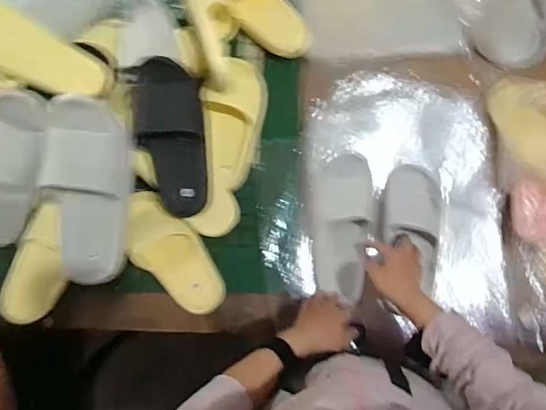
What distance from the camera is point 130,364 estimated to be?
44.81 inches

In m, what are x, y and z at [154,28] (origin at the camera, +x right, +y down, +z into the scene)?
(-0.192, -0.293, 0.725)

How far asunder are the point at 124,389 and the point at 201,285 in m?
0.576

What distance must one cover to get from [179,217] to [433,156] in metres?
0.449

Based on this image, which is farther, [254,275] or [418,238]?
[254,275]

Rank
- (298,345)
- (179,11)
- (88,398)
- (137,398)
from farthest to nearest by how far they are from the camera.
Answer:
(137,398) → (88,398) → (179,11) → (298,345)

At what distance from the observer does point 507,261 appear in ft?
2.164

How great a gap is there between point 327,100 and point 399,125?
145mm

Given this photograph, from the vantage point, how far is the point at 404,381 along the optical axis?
46.1 centimetres

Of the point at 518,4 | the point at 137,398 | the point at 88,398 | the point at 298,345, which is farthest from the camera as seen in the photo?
the point at 137,398

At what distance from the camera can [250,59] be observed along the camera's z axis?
2.707ft

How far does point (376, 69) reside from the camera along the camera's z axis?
75.9 cm

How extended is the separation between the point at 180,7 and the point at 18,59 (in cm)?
28.9

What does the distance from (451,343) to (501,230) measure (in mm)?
291

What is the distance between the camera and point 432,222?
69.6cm

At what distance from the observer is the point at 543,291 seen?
0.624 m

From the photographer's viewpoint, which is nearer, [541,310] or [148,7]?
[541,310]

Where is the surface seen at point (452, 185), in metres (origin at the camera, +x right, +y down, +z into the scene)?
(0.311, -0.034, 0.690)

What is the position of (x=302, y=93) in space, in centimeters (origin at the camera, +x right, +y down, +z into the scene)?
(5.9, -21.2, 79.6)

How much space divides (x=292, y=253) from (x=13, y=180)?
446 millimetres

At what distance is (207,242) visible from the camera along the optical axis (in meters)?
0.767

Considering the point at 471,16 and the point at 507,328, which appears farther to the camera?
the point at 471,16

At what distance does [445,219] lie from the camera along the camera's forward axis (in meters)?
0.690
